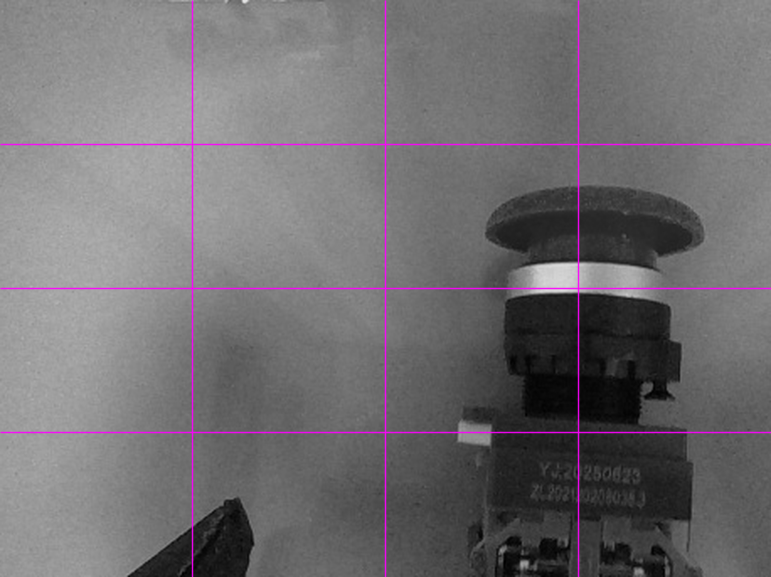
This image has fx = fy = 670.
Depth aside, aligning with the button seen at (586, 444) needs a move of 12 millimeters to the right and 9 millimeters up.
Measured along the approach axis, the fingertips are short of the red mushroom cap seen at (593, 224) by 24 millimeters.
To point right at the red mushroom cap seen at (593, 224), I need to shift 13 millimeters to the right and 37 millimeters up.
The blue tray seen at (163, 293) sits 86 millimeters from the gripper's fingertips.
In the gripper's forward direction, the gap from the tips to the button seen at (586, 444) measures 5 millimeters.
